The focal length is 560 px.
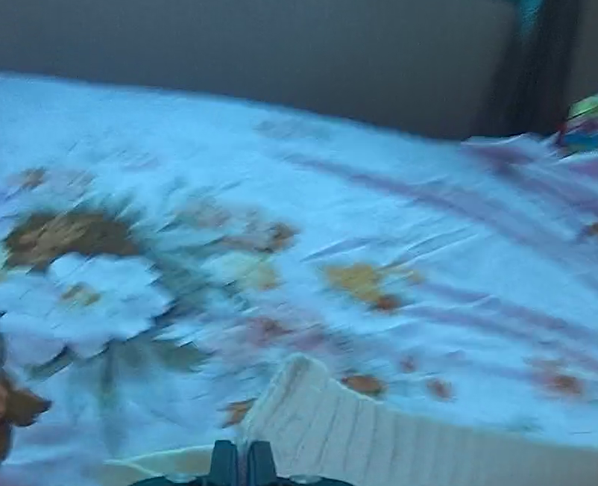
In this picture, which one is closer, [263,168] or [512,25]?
[263,168]

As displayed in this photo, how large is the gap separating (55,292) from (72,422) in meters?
0.138

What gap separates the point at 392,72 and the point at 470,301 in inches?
52.67

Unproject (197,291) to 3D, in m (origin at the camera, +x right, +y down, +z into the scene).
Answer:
(-0.081, 0.038, 0.438)

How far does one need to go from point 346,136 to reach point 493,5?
108.0 centimetres

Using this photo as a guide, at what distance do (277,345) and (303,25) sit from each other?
1452mm

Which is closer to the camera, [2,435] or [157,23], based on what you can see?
[2,435]

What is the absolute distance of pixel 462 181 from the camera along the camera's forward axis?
87.2cm

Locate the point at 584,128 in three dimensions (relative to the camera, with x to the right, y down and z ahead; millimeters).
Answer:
(557, -238, 967)

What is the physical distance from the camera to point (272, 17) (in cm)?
162.1

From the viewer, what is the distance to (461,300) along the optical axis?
20.72 inches

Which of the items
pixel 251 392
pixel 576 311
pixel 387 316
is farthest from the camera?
pixel 576 311

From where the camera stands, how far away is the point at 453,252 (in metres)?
0.623

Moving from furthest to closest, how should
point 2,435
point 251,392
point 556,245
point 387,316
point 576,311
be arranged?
point 556,245 → point 576,311 → point 387,316 → point 251,392 → point 2,435

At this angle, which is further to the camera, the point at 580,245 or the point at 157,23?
the point at 157,23

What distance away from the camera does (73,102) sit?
0.872m

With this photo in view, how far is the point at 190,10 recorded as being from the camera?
1.586m

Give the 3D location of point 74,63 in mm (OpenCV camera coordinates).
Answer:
(-692, -591, 1600)

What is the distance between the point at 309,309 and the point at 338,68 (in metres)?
1.385

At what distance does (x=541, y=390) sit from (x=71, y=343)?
0.370 meters

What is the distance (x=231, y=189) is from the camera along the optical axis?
643mm

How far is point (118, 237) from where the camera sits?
0.491 metres

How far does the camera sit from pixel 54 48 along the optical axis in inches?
62.08
